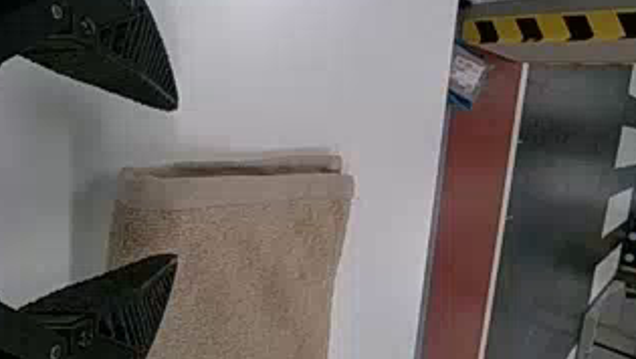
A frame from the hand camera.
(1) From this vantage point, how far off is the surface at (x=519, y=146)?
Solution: Approximately 2.90 m.
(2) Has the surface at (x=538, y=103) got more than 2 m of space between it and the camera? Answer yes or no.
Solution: Yes.
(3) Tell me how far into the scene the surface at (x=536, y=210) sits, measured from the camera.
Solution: Approximately 3.36 m.
